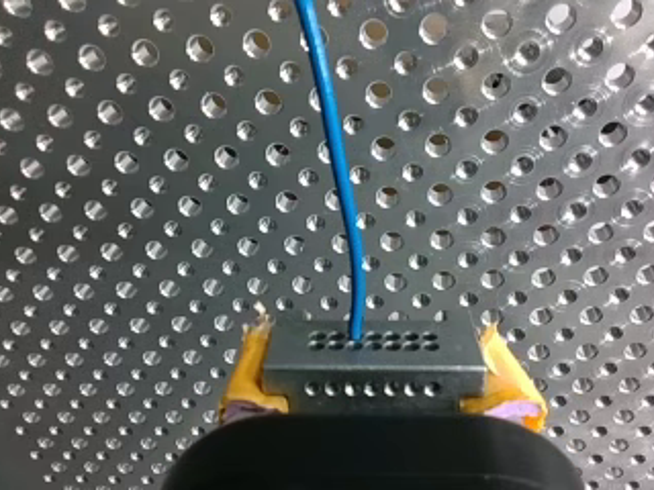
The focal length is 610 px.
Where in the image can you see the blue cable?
[338, 162]

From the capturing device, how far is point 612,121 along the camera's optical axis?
0.210m

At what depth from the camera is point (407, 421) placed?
0.275 ft

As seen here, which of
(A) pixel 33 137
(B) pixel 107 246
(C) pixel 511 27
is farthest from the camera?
(B) pixel 107 246

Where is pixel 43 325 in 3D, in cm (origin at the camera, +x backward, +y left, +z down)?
(-29.9, 13.3, 3.8)

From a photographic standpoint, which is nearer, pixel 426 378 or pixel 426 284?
pixel 426 378

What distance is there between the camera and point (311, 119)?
0.739ft

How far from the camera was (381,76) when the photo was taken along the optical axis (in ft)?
0.701

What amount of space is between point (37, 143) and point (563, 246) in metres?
0.208

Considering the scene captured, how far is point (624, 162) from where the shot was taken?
217 mm

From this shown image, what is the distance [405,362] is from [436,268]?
14.3cm

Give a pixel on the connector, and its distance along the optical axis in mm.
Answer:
[375, 360], 113 mm

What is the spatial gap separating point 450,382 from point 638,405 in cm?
20.9

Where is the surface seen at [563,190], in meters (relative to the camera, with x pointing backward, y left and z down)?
(-0.226, -0.088, -0.020)

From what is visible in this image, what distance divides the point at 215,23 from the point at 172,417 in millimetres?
205

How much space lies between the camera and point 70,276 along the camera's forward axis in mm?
281

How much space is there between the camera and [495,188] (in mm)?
234

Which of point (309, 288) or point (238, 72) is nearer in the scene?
point (238, 72)

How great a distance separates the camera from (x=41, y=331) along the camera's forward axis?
30.2 centimetres
